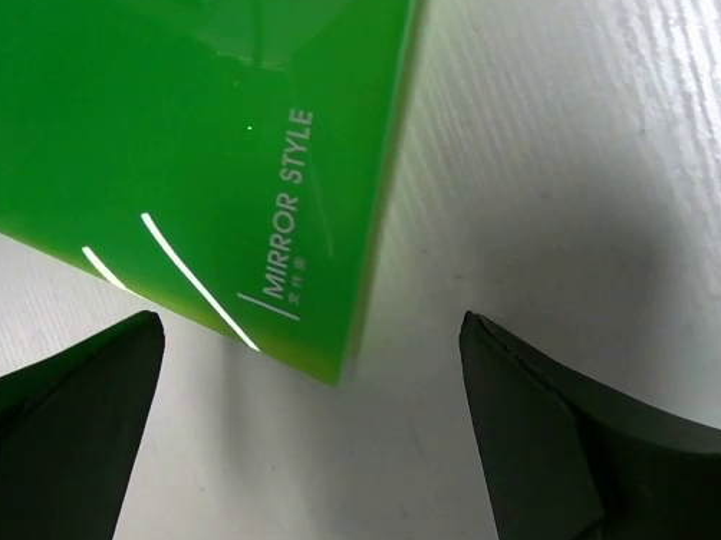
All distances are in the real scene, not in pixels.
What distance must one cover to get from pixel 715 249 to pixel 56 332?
226mm

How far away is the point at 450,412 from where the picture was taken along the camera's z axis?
0.16 metres

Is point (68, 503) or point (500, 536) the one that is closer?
point (68, 503)

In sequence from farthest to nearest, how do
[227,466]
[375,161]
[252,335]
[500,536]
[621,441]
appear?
[227,466] > [252,335] > [375,161] > [500,536] > [621,441]

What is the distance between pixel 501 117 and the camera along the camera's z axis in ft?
0.46

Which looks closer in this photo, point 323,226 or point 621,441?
point 621,441

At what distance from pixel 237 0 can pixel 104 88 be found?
0.201ft

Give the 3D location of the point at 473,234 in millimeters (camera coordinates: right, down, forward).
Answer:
(29, -9, 148)

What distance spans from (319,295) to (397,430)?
4.6 cm

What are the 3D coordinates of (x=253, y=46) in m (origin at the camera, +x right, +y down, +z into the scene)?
(-0.031, -0.065, 0.161)

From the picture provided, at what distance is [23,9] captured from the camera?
0.648 feet

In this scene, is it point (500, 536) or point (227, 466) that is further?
point (227, 466)

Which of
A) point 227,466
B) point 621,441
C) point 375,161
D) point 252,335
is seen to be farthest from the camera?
point 227,466

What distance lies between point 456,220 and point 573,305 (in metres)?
0.04

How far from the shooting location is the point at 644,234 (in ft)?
0.43

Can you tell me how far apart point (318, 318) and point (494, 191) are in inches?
2.35

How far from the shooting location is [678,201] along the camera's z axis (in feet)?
0.42

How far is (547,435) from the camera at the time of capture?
0.10 m

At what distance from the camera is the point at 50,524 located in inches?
3.59

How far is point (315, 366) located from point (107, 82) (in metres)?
0.12

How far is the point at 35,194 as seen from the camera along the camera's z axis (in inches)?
8.34

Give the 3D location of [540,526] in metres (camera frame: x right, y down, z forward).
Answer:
(0.031, 0.044, 0.099)

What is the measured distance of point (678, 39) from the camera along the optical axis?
0.12 metres
